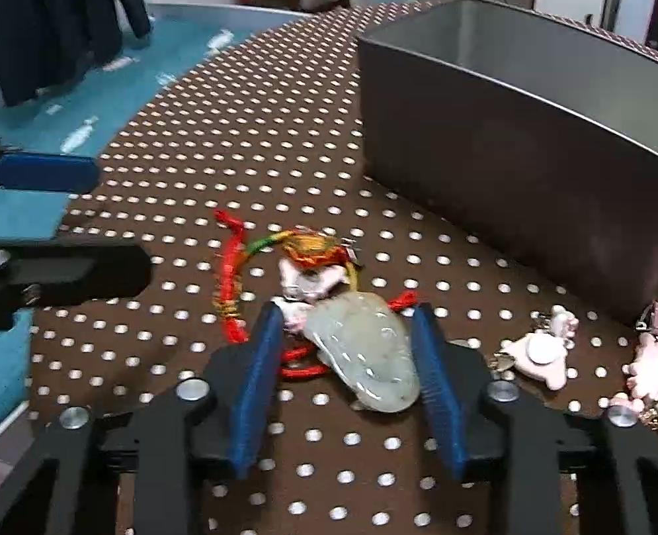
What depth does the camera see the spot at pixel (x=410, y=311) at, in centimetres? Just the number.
14.0

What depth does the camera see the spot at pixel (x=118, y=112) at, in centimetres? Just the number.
82.3

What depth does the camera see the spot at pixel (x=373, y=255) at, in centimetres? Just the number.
16.0

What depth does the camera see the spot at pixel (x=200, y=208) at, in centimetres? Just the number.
18.5

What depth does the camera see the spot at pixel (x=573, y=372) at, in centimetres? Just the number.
11.9

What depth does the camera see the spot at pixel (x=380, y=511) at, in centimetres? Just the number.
10.2

